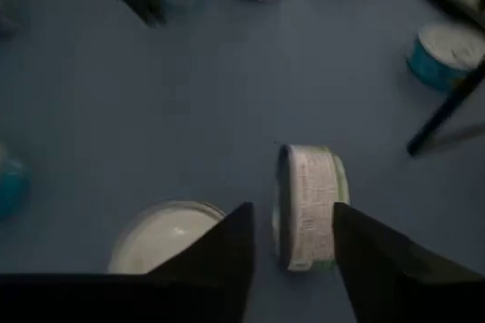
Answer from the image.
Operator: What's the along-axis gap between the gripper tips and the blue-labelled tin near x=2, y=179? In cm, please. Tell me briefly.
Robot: 10.7 cm from the fingertips.
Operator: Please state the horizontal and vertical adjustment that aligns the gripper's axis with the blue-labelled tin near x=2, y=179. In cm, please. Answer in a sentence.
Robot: It's 21.1 cm left and 3.4 cm down in the gripper's frame.
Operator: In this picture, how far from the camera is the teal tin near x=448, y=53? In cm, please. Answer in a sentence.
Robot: The teal tin near x=448, y=53 sits about 31.9 cm away.
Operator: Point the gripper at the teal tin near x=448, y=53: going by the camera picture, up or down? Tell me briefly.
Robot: Up, in the camera frame.
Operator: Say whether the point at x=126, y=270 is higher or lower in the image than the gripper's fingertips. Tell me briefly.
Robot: In the image, the point at x=126, y=270 appears lower than the gripper's fingertips.
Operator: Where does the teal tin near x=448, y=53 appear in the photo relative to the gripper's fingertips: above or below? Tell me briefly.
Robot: The teal tin near x=448, y=53 appears above the gripper's fingertips in the photo.
